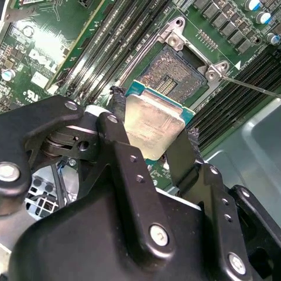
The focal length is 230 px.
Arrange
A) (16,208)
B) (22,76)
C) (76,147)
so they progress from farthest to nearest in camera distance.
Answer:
1. (22,76)
2. (76,147)
3. (16,208)

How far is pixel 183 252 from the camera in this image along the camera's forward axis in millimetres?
70

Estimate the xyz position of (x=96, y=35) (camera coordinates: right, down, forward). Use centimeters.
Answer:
(-3.6, -8.6, 18.7)

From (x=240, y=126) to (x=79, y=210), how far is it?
0.22 metres

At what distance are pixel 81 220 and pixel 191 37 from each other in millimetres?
179

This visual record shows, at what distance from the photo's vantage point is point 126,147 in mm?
90

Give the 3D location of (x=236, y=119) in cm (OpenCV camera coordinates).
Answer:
(9.6, -2.1, 23.5)

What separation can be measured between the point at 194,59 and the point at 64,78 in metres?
0.12

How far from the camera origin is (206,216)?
8.8cm

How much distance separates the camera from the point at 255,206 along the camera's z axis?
10.9cm

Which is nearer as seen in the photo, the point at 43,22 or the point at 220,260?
the point at 220,260

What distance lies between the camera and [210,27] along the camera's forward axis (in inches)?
7.44

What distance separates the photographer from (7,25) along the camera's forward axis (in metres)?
0.18

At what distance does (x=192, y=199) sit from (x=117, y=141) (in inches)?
1.85

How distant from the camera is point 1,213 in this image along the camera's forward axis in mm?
59

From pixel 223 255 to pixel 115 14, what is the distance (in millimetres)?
179

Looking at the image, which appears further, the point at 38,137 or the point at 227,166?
the point at 227,166

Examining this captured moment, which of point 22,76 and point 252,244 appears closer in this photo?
point 252,244

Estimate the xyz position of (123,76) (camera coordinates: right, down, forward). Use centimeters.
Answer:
(-1.6, -5.7, 20.9)

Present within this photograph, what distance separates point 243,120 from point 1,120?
0.22 metres

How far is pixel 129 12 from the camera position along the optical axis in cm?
18.0

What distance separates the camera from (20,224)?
0.06 m

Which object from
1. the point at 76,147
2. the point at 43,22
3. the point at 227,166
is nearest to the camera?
the point at 76,147
